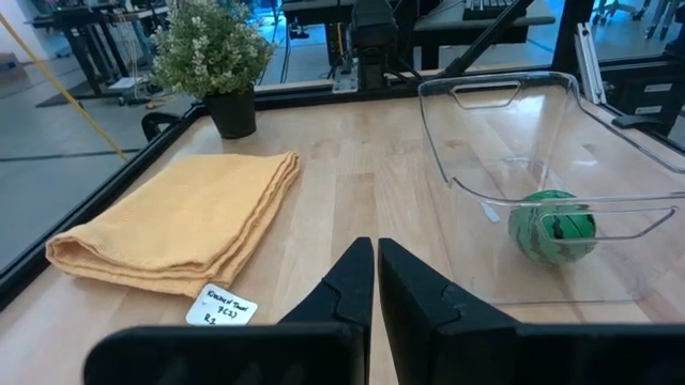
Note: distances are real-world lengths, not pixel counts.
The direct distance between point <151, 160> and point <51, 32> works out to 479.4 cm.
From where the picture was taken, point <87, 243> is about 31.4 cm away.
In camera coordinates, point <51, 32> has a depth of 385.1 cm.
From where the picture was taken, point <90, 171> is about 233.6 cm away.
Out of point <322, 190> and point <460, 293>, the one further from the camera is point <322, 190>.
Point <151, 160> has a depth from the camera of 54.6 cm.
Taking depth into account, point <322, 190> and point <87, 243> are 24.3 cm apart.
